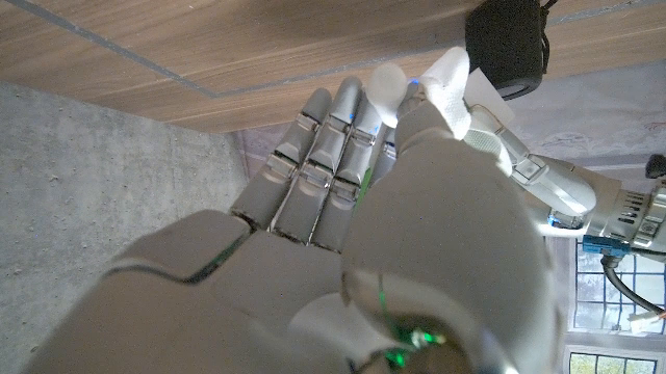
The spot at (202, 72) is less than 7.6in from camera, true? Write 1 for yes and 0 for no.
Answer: 0
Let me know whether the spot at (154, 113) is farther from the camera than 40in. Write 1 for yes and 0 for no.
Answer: 0
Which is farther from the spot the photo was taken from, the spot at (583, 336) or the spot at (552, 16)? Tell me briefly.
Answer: My answer is the spot at (583, 336).
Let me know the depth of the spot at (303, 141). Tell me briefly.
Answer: Roughly 4.4in from the viewpoint.
